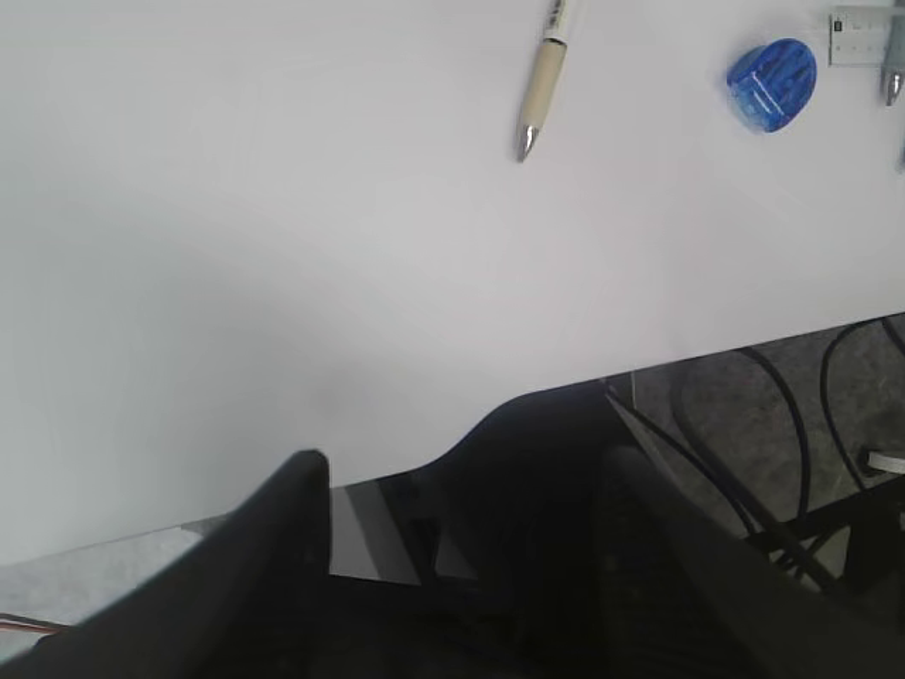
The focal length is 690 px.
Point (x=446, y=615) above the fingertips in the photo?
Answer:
No
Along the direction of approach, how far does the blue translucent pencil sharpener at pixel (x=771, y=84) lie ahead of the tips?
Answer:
About 25.7 cm
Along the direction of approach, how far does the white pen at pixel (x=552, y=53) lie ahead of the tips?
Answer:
About 23.5 cm
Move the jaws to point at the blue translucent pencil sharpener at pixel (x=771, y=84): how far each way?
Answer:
15.0 cm to the right / 5.6 cm up
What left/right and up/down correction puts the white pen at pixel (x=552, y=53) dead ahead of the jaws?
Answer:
4.1 cm to the right / 7.1 cm up
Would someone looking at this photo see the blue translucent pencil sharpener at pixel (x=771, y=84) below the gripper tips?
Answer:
No
